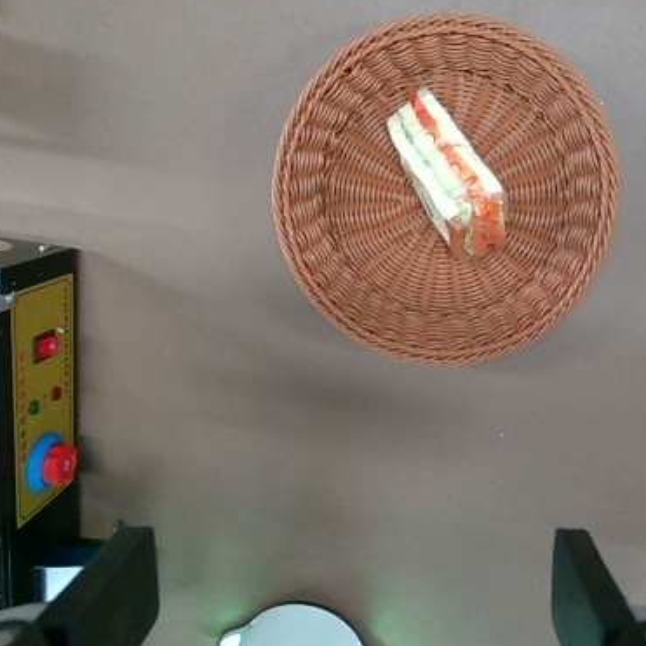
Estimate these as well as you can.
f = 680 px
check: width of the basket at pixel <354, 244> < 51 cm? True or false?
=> True
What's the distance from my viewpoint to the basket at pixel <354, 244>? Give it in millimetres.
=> About 631 mm
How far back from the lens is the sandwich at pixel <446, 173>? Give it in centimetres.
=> About 51.6 cm
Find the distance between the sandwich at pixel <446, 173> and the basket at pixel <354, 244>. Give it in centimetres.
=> About 14.6 cm
